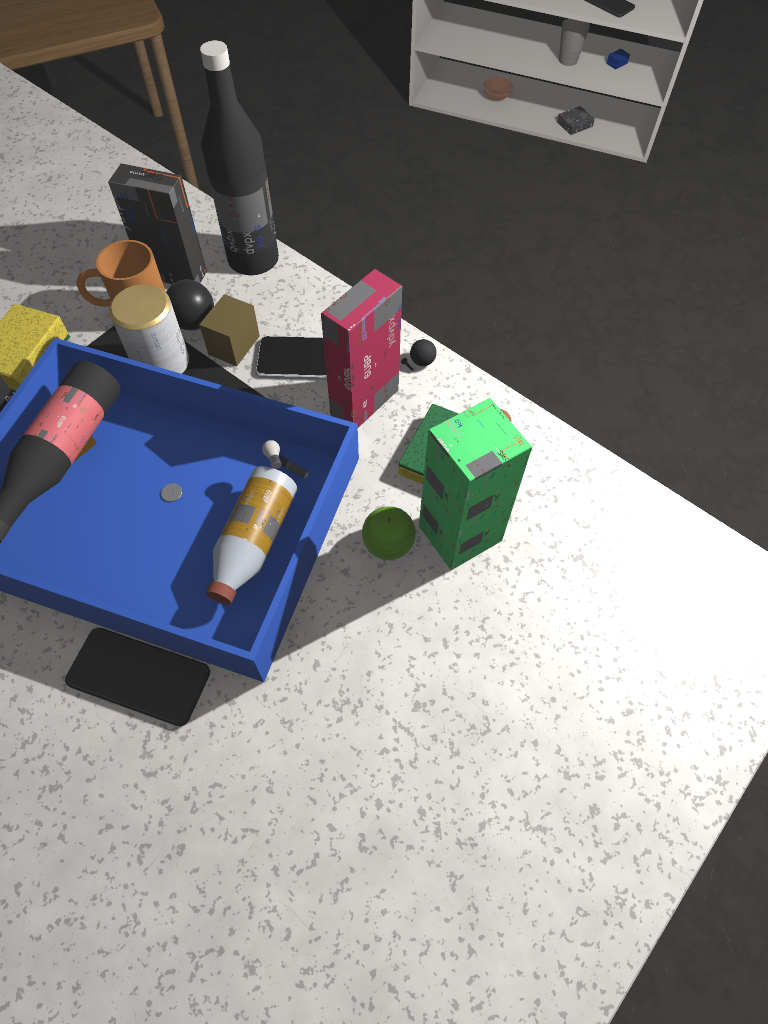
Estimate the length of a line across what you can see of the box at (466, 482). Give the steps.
Actual size ≈ 10.2 cm
Edges: (424, 469), (515, 498)
Size in pixels = √((515 - 424)² + (498 - 469)²) = 96 px
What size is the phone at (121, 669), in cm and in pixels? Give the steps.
Actual size ≈ 14.3 cm
Edges: (78, 654), (199, 697)
Size in pixels = √((199 - 78)² + (697 - 654)²) = 128 px
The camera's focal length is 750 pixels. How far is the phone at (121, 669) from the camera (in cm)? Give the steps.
Depth = focal length · actual size / size in pixels = 750 · 14.3 / 128 = 83.8 cm
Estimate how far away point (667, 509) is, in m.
0.902
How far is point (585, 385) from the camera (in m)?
1.822
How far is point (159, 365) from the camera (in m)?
0.955
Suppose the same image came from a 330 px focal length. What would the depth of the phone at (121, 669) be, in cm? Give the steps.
Depth = focal length · actual size / size in pixels = 330 · 14.3 / 128 = 36.9 cm
